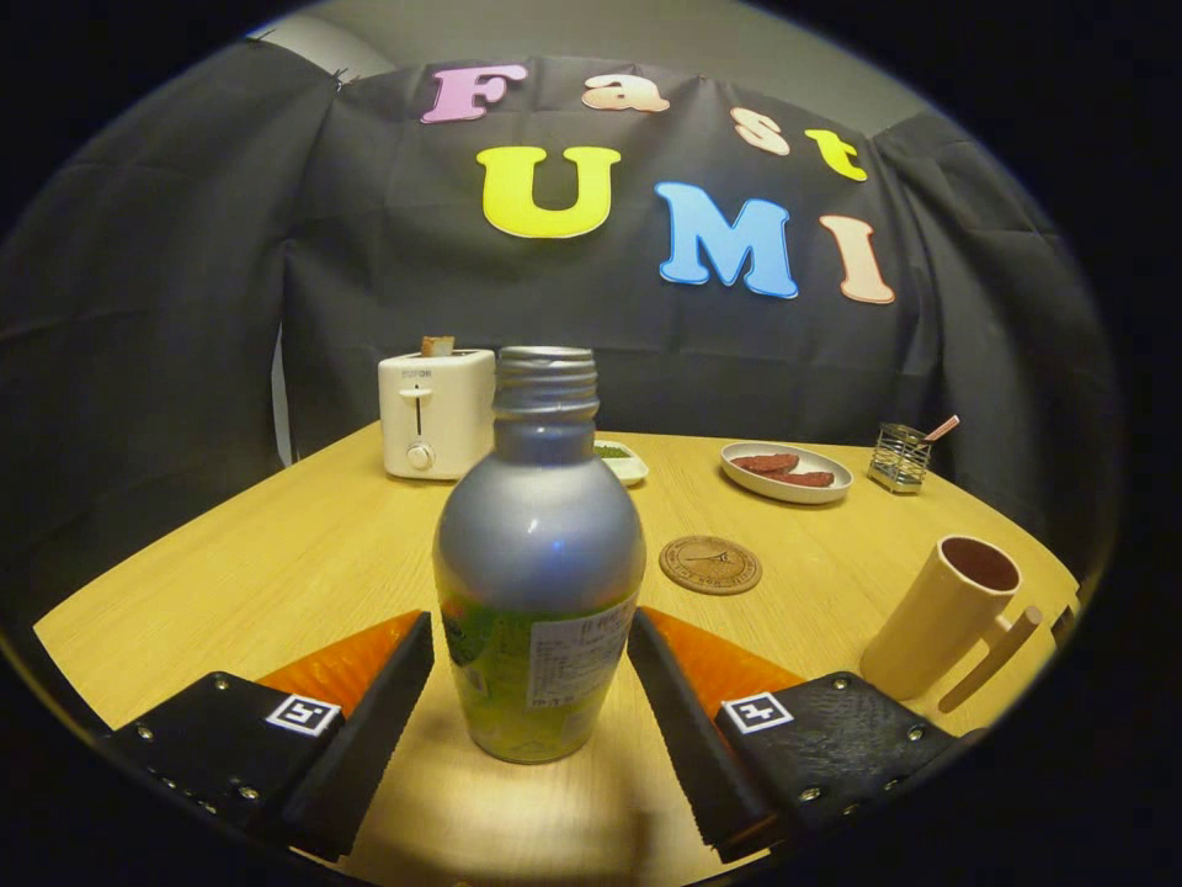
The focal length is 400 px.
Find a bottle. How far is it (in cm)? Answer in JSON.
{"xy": [537, 556], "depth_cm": 9.2}
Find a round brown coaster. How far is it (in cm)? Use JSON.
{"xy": [709, 564], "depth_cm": 29.0}
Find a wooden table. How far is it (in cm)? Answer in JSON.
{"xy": [288, 567], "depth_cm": 27.5}
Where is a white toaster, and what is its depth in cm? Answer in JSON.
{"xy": [437, 414], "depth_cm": 44.3}
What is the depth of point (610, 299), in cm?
71.0
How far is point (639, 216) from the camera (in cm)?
65.2
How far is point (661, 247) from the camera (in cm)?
67.1
